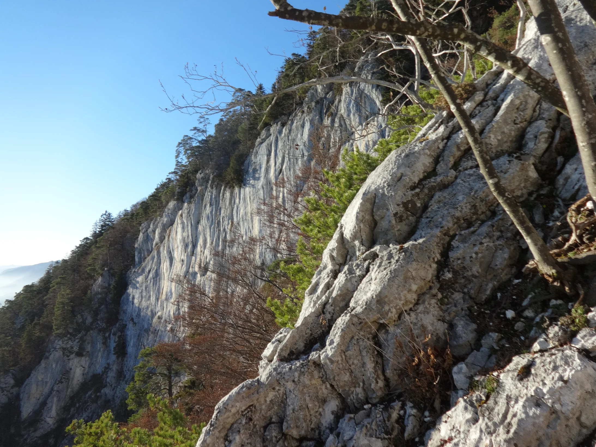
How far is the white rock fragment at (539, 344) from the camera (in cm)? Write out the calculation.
Edge pixels: (530, 350), (548, 339)
Real size ≈ 17.7 cm
Size in pixels = √((548 − 530)² + (350 − 339)²) = 21 px
Focal length ≈ 340 px
Distance = focal length × real size ÷ size in pixels = 340 × 17.7 ÷ 21 = 286.6 cm
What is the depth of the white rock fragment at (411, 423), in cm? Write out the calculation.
Edge pixels: (409, 402), (408, 440)
Real size ≈ 36.3 cm
Size in pixels = √((409 − 408)² + (440 − 402)²) = 38 px
Distance = focal length × real size ÷ size in pixels = 340 × 36.3 ÷ 38 = 324.8 cm
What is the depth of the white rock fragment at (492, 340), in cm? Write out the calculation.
Edge pixels: (481, 339), (500, 339)
Real size ≈ 18.4 cm
Size in pixels = 500 − 481 = 19 px
Distance = focal length × real size ÷ size in pixels = 340 × 18.4 ÷ 19 = 329.3 cm
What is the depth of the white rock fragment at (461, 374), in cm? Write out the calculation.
Edge pixels: (459, 362), (466, 390)
Real size ≈ 26.8 cm
Size in pixels = √((466 − 459)² + (390 − 362)²) = 29 px
Distance = focal length × real size ÷ size in pixels = 340 × 26.8 ÷ 29 = 314.2 cm
